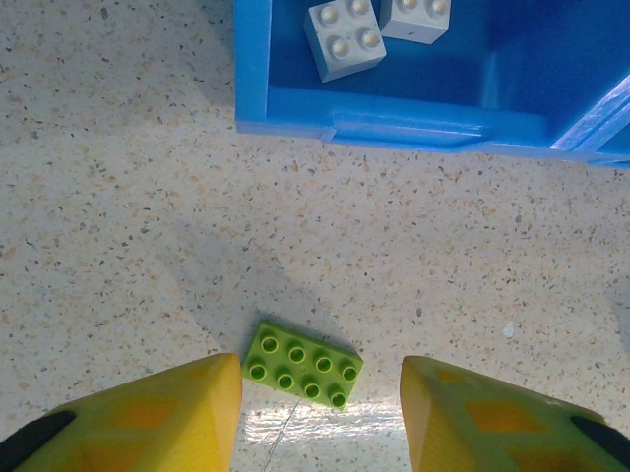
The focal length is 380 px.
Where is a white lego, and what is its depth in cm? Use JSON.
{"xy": [345, 36], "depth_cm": 18.6}
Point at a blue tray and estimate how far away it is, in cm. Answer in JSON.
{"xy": [526, 78], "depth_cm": 19.4}
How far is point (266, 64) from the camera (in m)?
0.132
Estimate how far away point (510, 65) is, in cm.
20.6
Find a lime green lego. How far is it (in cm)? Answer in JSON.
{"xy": [287, 361], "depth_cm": 20.9}
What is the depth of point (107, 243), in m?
0.198
